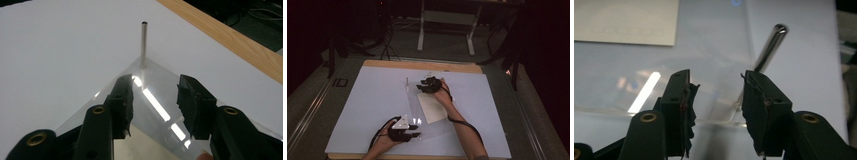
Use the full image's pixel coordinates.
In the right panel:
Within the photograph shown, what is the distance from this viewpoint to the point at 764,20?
21.3 centimetres

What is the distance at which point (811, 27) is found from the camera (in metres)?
0.215

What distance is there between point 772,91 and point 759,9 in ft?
0.573

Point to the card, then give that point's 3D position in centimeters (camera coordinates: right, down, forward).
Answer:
(599,9), at (-11.6, -7.1, 18.3)

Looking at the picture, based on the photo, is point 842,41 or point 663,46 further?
point 842,41

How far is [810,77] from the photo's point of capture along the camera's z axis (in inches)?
6.71

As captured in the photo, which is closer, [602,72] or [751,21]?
[602,72]

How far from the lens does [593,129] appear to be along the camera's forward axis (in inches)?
4.46

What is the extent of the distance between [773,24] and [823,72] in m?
0.070

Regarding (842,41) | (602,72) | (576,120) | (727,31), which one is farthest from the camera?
(842,41)

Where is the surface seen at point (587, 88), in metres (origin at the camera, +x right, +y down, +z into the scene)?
(-0.091, 0.006, 0.130)

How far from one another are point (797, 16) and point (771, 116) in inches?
7.61

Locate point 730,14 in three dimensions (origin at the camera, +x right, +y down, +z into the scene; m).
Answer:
(0.015, -0.070, 0.209)

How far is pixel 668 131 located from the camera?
0.244 ft

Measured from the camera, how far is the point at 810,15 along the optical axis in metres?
0.231

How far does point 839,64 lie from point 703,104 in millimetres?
133

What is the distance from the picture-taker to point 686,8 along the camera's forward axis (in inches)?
8.09

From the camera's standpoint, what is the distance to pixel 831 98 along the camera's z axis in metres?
0.159
